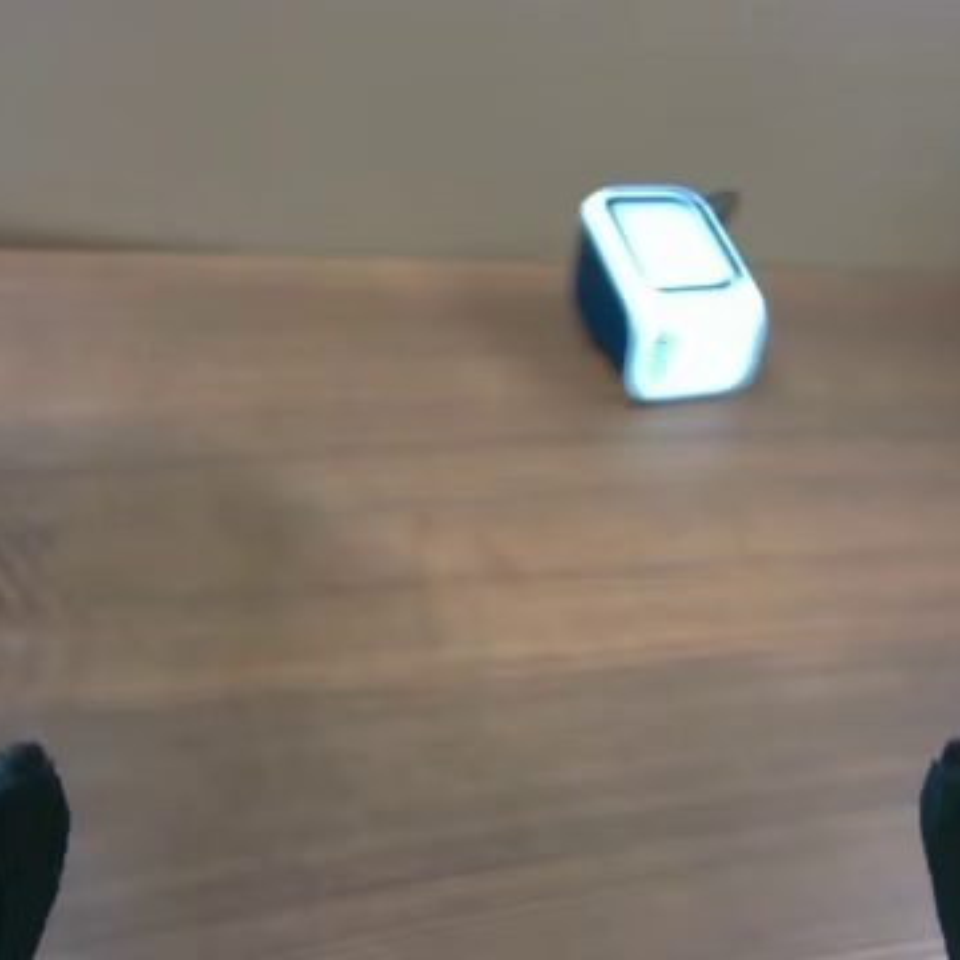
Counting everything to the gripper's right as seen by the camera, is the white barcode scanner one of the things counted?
yes

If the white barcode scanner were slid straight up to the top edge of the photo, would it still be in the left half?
no

